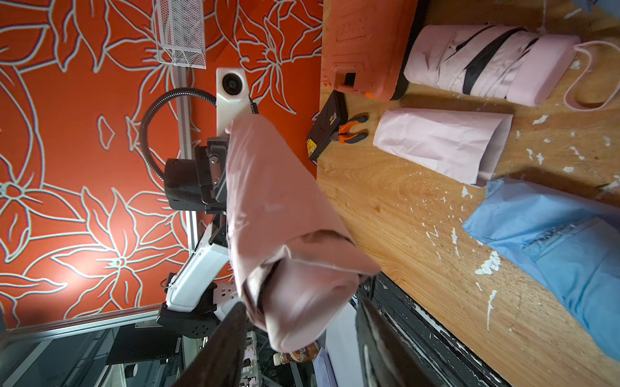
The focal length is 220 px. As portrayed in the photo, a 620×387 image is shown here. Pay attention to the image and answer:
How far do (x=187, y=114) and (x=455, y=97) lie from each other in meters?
0.650

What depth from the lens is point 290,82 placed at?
2.410ft

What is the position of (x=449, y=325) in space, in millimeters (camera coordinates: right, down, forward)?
(209, 182, 309)

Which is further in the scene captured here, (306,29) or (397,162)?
(306,29)

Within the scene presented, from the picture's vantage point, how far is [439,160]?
0.286 metres

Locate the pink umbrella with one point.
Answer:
(302, 302)

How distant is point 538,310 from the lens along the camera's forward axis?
21.9 centimetres

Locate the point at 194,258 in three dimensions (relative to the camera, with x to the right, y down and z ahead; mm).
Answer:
(-196, 118, 390)

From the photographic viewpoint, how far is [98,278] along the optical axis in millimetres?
667

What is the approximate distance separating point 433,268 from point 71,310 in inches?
39.12

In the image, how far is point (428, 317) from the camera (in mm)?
347

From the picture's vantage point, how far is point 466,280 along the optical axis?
0.285m

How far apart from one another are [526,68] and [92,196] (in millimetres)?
921

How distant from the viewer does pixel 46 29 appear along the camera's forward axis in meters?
0.527

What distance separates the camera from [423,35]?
0.942 ft

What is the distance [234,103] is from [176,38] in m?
0.496

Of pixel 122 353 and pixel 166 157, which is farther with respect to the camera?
pixel 122 353

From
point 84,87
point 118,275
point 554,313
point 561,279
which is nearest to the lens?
point 561,279
